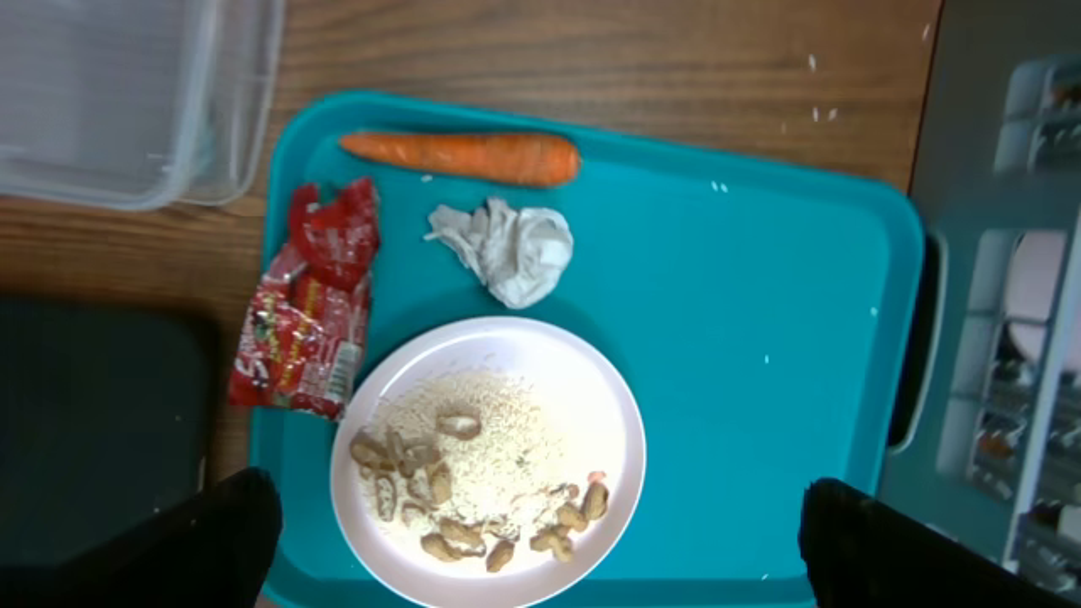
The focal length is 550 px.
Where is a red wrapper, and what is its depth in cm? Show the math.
Pixel: (306, 320)
Endpoints: (287, 408), (338, 194)
Size in the image = √((338 - 287)² + (408 - 194)²) = 220 px
True size ≈ 11.6 cm
Depth = focal length · true size / size in the image = 550 · 11.6 / 220 = 29.0 cm
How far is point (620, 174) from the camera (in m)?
0.335
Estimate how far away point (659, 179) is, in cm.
34.1
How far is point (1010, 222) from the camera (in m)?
0.318
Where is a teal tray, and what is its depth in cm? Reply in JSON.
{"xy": [737, 289], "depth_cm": 36.0}
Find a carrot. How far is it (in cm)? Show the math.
Pixel: (524, 159)
Endpoints: (363, 158), (580, 160)
Size in the image = √((580 - 363)² + (160 - 158)²) = 217 px
True size ≈ 11.6 cm
Depth = focal length · true size / size in the image = 550 · 11.6 / 217 = 29.4 cm
